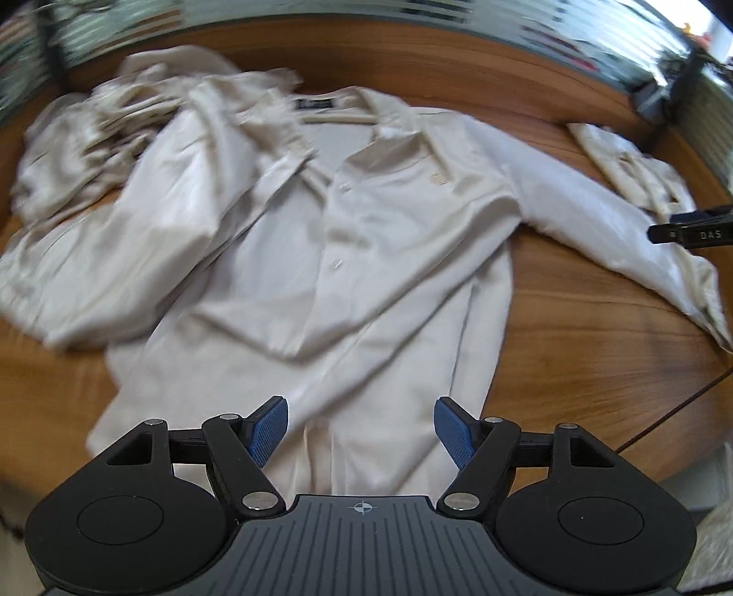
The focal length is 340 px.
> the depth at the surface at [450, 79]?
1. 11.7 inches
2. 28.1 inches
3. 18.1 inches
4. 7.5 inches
3. 18.1 inches
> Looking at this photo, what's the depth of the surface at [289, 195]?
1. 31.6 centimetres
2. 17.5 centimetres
1. 31.6 centimetres
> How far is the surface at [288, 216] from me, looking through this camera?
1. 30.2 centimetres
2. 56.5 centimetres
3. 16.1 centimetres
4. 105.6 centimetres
1. 30.2 centimetres
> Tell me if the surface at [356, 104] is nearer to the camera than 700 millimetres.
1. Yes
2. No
1. Yes
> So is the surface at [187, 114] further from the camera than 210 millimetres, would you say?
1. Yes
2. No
1. Yes
